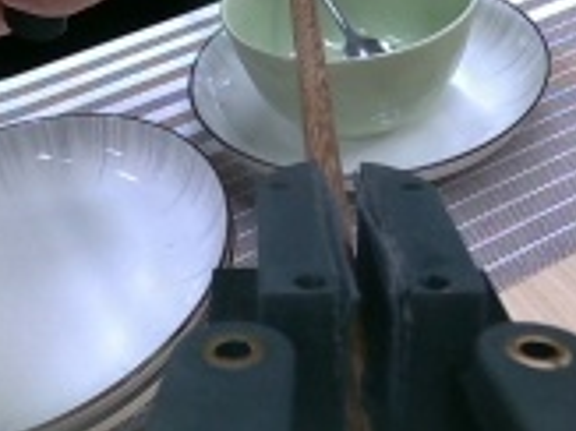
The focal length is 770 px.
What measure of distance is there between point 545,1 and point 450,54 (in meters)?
0.16

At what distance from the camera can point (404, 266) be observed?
8.2cm

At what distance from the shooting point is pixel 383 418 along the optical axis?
8.4 centimetres

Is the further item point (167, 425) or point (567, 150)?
point (567, 150)

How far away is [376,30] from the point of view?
41.5cm

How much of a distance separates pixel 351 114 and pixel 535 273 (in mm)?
106

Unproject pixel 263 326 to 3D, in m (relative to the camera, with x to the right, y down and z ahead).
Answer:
(-0.002, 0.011, 0.077)

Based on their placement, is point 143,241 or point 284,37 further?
point 284,37

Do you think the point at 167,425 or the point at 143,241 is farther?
the point at 143,241

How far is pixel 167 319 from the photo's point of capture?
0.997 ft

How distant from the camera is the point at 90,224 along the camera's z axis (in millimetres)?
359

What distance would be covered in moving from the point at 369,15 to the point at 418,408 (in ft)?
1.18

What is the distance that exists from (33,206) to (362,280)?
30.6cm

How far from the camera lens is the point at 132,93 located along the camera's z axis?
455mm

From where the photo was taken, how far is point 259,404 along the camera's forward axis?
65mm

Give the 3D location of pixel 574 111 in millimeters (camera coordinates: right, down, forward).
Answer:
(145, -53, 391)

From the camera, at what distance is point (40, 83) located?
47.7 cm
